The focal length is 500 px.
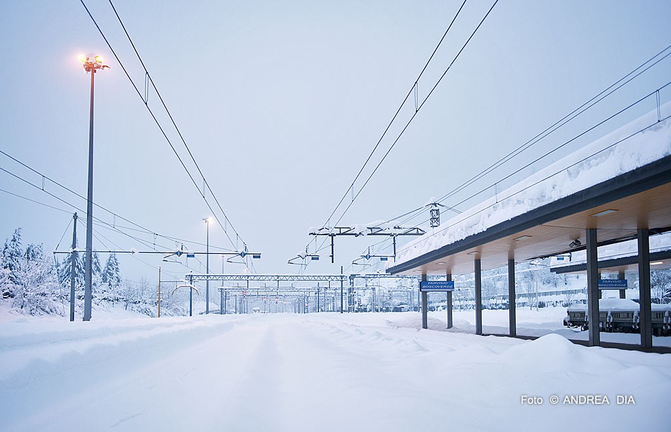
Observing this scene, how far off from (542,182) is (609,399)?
11075mm

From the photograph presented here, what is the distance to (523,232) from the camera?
744 inches

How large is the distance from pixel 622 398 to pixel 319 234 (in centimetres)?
2735

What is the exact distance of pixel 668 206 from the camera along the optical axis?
561 inches

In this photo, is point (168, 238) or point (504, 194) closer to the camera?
point (504, 194)

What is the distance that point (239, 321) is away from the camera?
47094mm

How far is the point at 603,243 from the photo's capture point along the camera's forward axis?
24906mm

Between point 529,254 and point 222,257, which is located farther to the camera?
point 222,257

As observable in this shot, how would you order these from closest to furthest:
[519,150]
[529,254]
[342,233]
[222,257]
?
[519,150]
[529,254]
[342,233]
[222,257]

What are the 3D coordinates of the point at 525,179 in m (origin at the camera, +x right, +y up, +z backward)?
(6.68, 1.30, -17.64)

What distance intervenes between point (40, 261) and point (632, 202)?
51897 mm

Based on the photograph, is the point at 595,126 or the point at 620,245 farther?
the point at 620,245

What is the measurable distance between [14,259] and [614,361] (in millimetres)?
51691

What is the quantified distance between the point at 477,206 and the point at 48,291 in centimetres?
3941

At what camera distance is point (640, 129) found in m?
11.5

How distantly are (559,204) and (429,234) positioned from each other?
531 inches

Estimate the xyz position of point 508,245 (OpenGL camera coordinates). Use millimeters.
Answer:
(7762, -1340, -22516)

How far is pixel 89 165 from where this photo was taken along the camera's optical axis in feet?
80.2

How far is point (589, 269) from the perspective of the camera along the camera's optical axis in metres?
16.8

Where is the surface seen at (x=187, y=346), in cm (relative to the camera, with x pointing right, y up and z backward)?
(-552, -489, -1872)

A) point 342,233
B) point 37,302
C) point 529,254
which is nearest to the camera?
point 529,254

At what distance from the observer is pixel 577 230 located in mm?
18625

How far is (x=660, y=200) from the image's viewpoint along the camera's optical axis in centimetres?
1340
